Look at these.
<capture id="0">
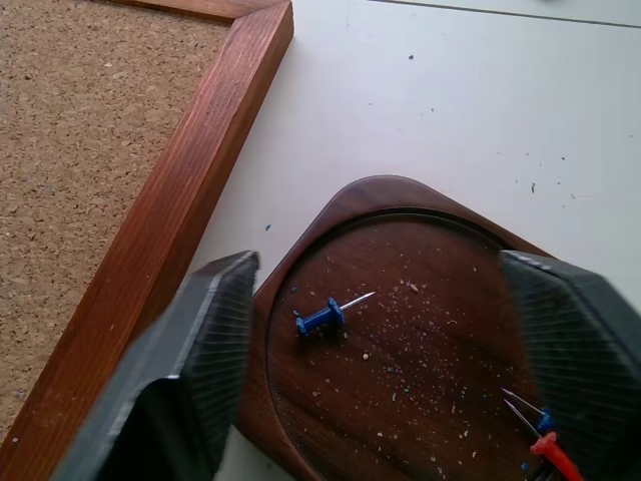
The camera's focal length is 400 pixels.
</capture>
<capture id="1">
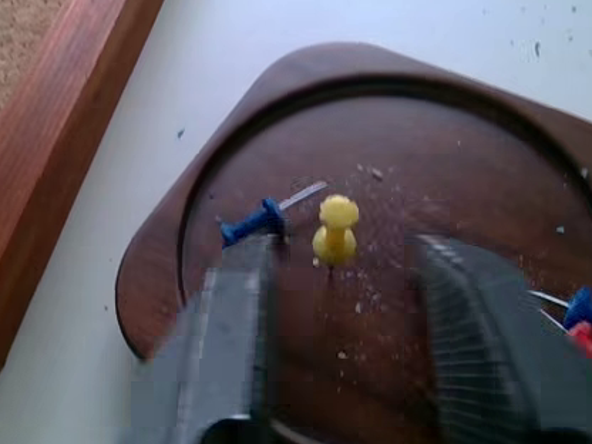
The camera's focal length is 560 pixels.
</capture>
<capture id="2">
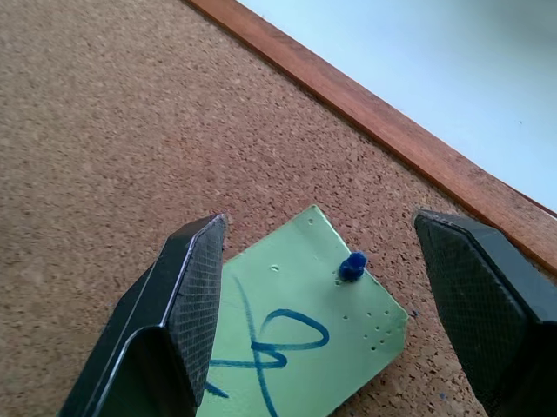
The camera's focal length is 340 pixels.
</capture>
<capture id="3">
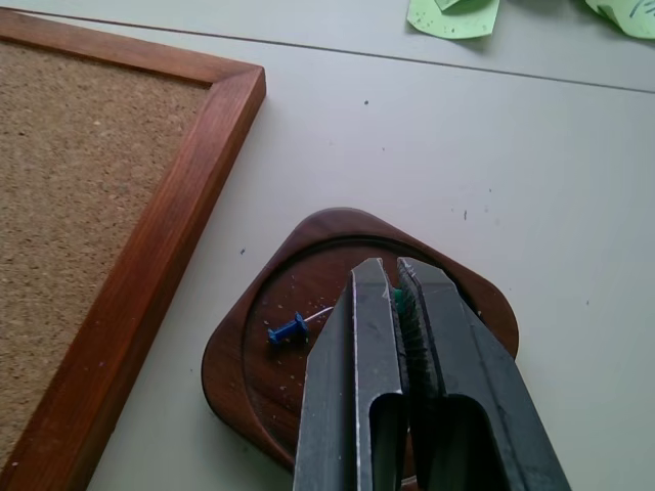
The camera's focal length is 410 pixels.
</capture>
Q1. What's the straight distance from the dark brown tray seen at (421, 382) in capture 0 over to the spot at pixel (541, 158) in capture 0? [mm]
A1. ~93 mm.

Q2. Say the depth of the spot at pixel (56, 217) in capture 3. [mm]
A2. ~150 mm.

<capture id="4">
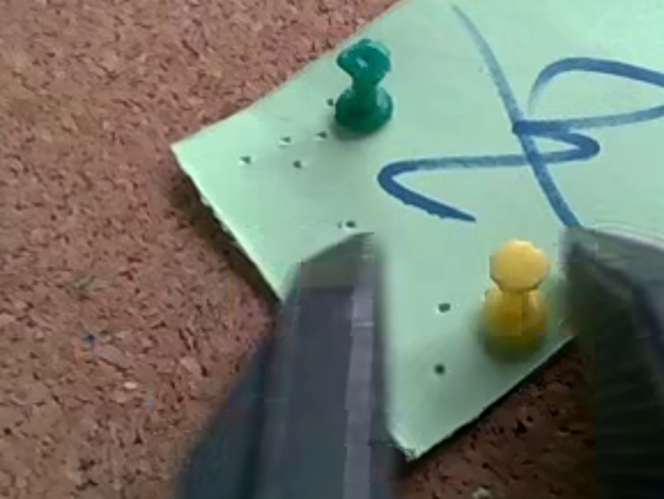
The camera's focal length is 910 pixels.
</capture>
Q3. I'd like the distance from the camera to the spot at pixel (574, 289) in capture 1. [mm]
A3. ~100 mm.

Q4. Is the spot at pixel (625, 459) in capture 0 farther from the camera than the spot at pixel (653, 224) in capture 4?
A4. No.

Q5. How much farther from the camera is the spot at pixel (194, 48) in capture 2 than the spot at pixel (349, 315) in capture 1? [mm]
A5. 65 mm.

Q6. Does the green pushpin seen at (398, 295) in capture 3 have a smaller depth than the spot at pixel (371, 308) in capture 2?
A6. Yes.

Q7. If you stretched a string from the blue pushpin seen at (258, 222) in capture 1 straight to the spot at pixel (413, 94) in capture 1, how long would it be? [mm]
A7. ~46 mm.

